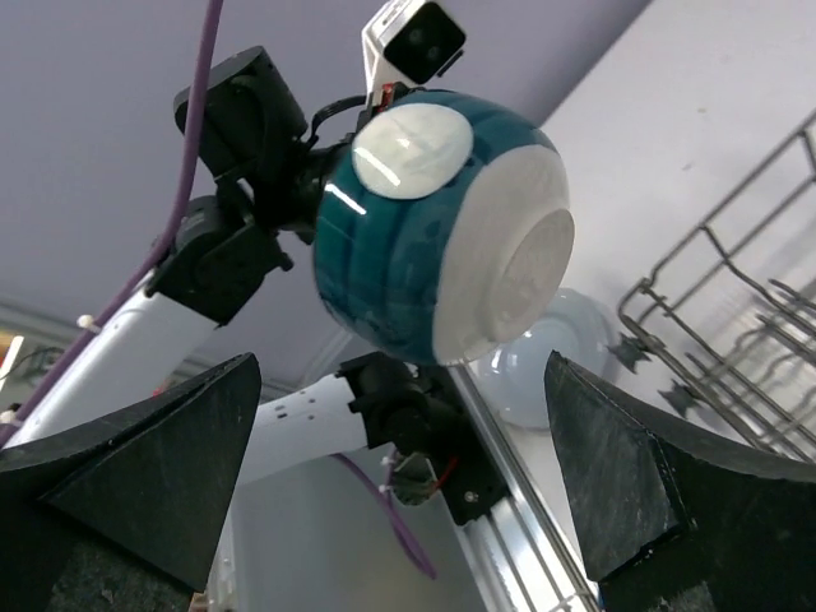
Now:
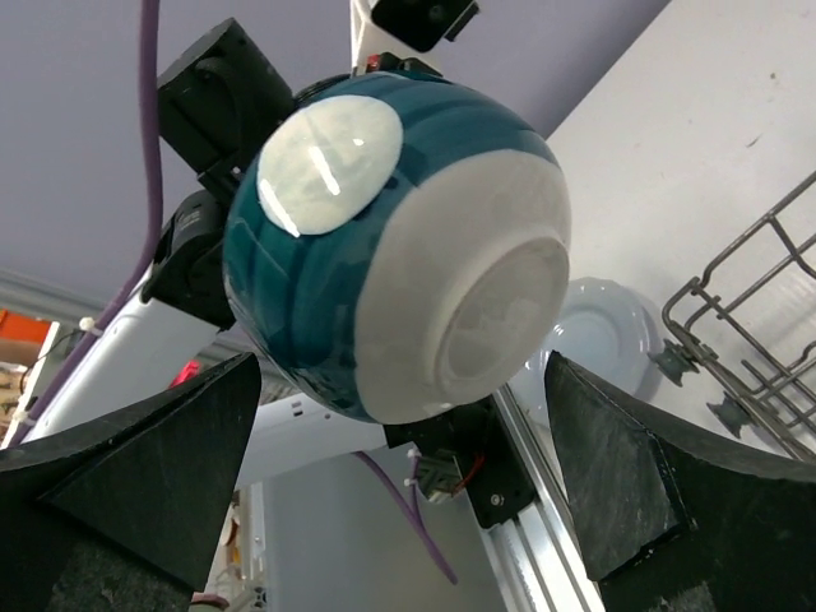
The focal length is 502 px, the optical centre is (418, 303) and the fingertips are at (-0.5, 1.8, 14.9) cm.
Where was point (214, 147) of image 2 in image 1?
[232, 154]
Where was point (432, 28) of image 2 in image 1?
[428, 66]
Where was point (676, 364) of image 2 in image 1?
[631, 353]
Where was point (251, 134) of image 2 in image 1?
[273, 143]
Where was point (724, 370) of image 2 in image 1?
[673, 358]
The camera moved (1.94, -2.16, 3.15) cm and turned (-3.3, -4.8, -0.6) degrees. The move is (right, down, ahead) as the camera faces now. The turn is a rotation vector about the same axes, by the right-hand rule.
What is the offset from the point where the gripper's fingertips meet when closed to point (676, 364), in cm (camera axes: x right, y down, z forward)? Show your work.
In image 1: (631, 353)
Lens distortion: small
Without the rotation = (631, 353) rotated by (3.3, 4.8, 0.6) degrees = (681, 328)
Shift in y = 328 - 364 = -36 px
Pixels from centre = 328 - 303 = 25 px
Depth = (focal length * move down - pixels from centre * move ahead) / shift = (502 * (-2.16) - 25 * 3.15) / (-36) = (-1084.32 - 78.75) / (-36) = -1163.07 / (-36) = 32.3 cm
Right of the camera: about 16.8 cm
Down from the camera: about 3.9 cm
Offset = (right, down, depth) - fingertips = (16.8, 3.9, 32.3) - (-0.5, 1.8, 14.9) = (17.3, 2.1, 17.4) cm
Between the fingers? no
